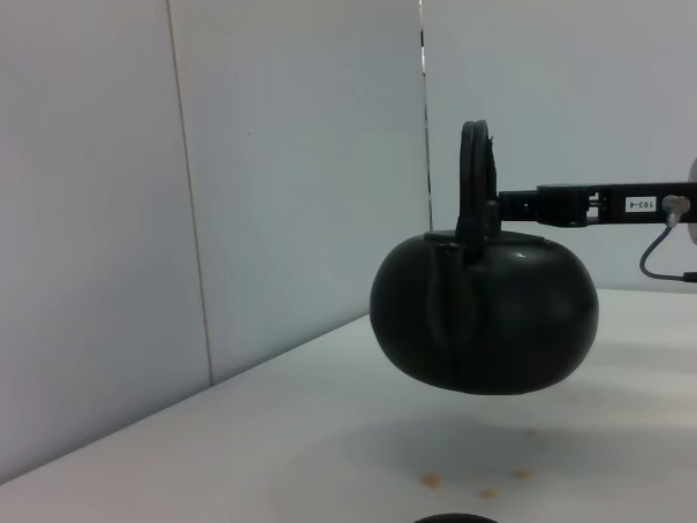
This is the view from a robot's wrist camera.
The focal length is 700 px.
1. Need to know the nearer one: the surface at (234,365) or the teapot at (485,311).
The teapot at (485,311)
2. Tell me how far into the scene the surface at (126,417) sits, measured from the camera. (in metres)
0.54 metres
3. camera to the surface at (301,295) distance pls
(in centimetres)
71 centimetres
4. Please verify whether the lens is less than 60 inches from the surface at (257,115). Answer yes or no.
Yes
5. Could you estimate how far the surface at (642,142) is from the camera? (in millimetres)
768 millimetres
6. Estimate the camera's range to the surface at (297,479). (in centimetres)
42 centimetres
